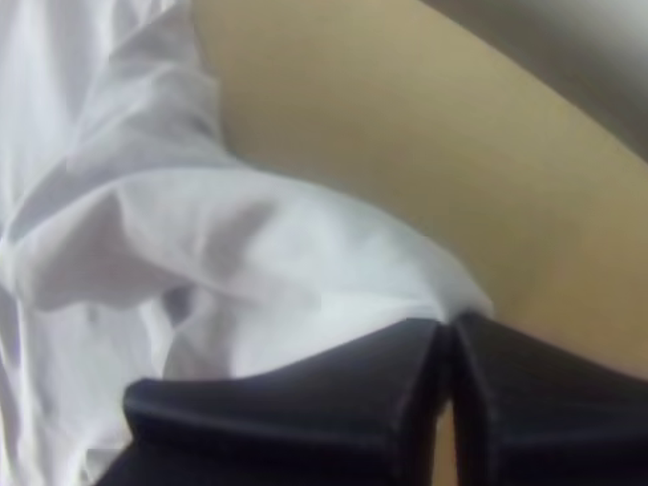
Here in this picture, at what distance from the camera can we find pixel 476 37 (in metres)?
0.22

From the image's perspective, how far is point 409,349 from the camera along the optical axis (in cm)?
7.4

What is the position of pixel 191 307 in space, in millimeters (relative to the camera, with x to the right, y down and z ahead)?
(-59, 28, 193)

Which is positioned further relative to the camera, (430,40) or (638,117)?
(638,117)

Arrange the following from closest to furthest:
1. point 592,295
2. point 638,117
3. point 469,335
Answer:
point 469,335 → point 592,295 → point 638,117

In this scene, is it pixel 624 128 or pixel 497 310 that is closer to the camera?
pixel 497 310

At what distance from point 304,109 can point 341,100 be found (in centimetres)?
2.0

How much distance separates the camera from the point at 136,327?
7.85 inches

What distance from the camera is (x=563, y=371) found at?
0.06m

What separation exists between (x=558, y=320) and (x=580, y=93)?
37.3 centimetres

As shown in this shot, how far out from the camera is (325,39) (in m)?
0.24

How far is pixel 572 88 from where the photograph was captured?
0.43 metres

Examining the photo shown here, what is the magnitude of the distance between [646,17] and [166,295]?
0.41 meters

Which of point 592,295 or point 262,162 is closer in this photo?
point 592,295

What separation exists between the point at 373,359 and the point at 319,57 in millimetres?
203

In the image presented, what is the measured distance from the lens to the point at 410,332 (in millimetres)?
85

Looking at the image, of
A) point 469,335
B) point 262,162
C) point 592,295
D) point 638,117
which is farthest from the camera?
point 638,117

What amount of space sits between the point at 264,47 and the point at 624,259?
222 millimetres

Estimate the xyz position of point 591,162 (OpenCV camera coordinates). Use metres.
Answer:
(0.129, -0.039, 0.193)

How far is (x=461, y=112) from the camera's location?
0.21 metres

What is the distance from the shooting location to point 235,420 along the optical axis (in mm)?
41

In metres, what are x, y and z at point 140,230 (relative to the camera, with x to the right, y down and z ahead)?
(-0.083, -0.004, 0.191)

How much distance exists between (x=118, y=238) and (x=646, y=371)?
244 millimetres
